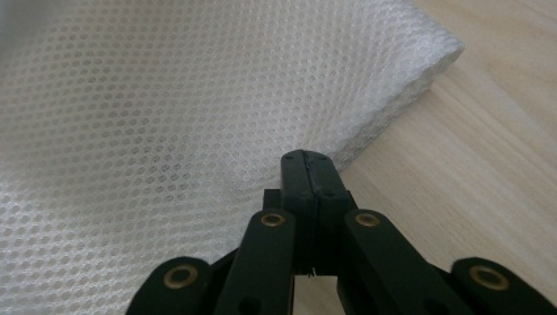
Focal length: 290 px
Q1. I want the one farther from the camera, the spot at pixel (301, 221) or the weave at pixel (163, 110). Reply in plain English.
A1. The weave at pixel (163, 110) is more distant.

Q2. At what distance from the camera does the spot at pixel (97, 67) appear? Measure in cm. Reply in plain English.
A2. Looks like 10.8 cm.

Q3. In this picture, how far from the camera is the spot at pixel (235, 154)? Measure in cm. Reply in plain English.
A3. 10.1 cm.

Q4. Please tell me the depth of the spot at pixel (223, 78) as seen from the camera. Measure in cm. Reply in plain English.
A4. About 10.7 cm from the camera.

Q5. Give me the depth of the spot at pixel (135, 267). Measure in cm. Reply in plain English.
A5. Looks like 9.5 cm.

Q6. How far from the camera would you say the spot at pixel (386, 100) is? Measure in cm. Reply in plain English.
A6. Close to 9.3 cm.

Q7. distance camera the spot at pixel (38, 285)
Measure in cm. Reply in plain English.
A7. Around 9.4 cm.

